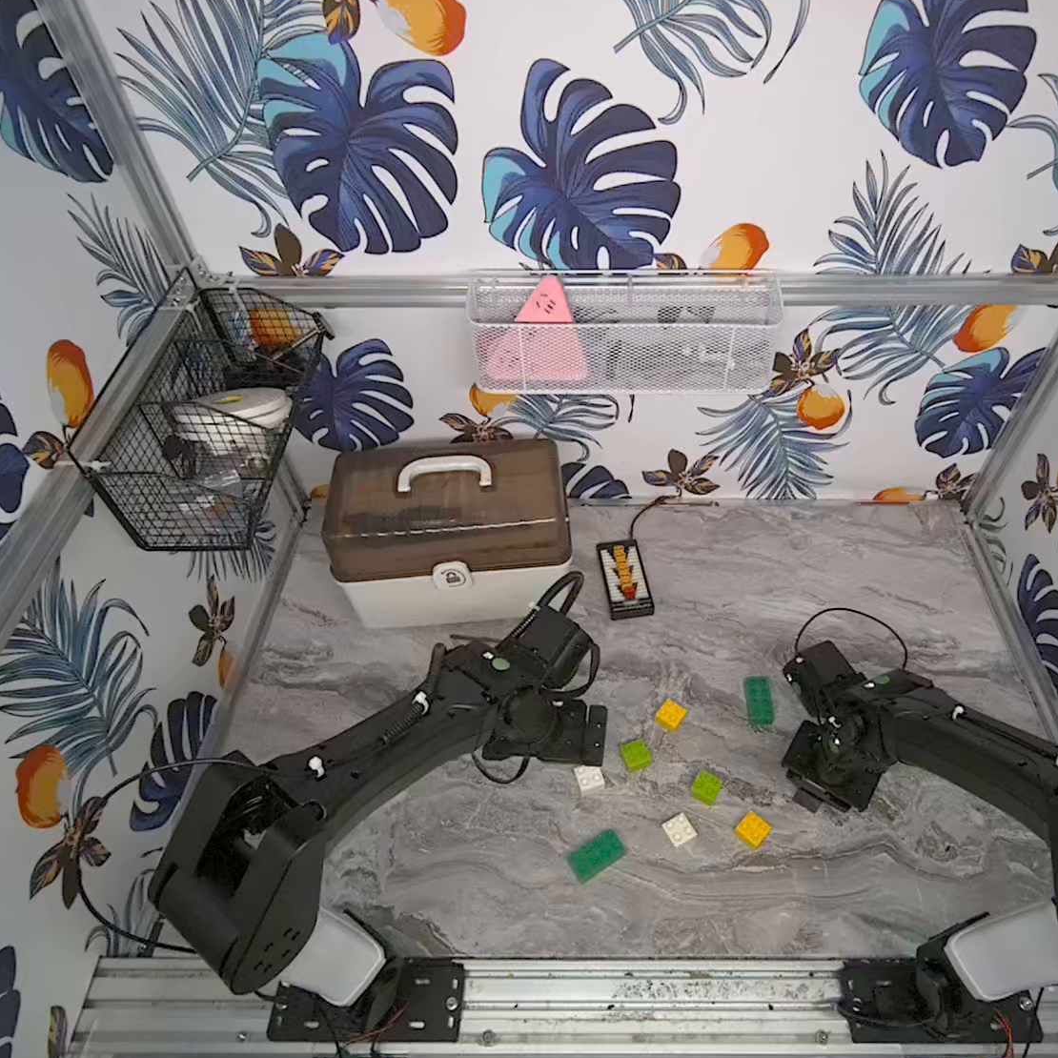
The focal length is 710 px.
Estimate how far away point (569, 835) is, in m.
0.878
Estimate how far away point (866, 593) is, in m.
1.115
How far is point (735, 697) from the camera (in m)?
0.997
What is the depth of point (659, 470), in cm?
122.9
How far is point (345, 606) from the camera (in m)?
1.011
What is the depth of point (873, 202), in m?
0.876
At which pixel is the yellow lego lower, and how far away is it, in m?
(752, 829), 0.866 m
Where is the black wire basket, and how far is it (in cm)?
(188, 438), 82.3 cm
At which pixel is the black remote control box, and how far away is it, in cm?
(628, 595), 108.8 cm
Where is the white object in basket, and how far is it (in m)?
(244, 417), 0.813 m
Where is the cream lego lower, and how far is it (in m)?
(678, 827), 0.861 m
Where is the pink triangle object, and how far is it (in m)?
(542, 347), 0.905 m
